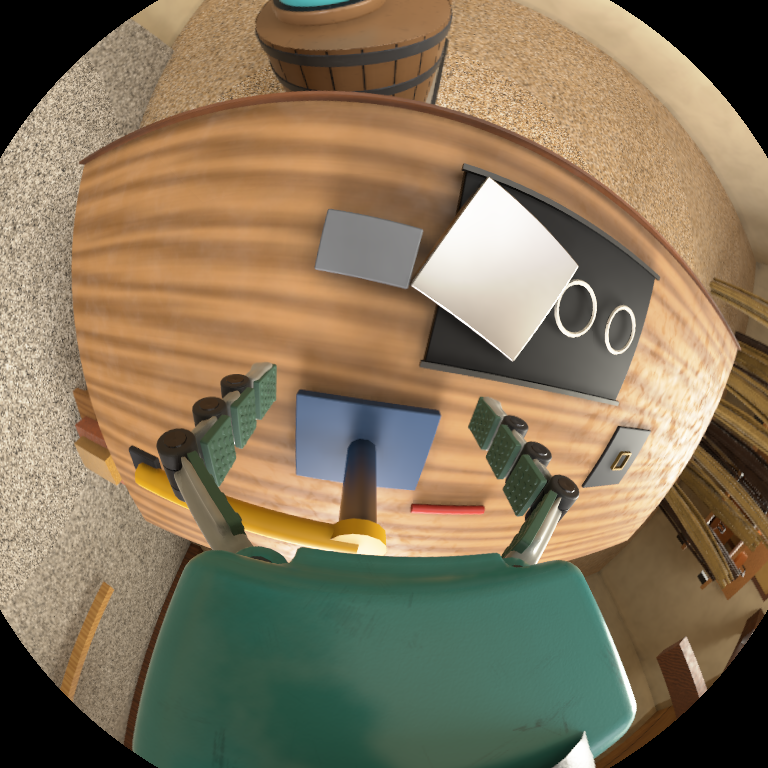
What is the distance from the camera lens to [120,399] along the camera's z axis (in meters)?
0.311

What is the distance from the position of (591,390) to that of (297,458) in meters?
0.428

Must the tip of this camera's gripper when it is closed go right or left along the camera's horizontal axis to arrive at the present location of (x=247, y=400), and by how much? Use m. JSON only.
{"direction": "left", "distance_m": 0.055}

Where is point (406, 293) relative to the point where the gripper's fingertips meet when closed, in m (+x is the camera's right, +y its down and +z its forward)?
(0.027, -0.102, 0.120)

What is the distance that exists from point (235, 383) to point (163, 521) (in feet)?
2.313

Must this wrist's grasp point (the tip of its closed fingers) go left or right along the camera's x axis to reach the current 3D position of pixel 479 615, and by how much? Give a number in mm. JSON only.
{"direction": "right", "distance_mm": 19}

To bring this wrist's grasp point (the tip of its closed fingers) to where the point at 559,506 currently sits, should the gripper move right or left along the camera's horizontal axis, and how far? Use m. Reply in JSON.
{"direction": "right", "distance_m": 0.071}

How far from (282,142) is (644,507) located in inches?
49.56

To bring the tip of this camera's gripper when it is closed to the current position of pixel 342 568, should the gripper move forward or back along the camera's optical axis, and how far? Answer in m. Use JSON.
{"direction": "back", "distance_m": 0.109}

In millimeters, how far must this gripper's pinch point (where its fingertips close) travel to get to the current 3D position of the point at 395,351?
154

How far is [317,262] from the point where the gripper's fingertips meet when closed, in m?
0.153

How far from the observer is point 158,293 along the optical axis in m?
0.249

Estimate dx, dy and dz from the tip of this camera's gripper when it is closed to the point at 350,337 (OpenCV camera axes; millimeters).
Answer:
(-33, -58, 138)

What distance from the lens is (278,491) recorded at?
388 millimetres

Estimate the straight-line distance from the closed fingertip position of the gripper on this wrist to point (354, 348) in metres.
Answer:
0.154

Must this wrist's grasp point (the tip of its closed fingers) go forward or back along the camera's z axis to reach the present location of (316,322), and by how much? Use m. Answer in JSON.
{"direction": "forward", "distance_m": 0.130}

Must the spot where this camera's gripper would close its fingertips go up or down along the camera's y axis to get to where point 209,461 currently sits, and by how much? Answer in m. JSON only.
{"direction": "down", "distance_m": 0.019}

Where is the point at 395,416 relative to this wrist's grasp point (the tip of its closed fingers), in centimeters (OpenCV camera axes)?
(1.6, 3.0, 15.7)

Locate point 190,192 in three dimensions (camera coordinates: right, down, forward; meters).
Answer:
(-0.229, -0.226, 0.200)

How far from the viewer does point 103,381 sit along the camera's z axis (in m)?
0.295
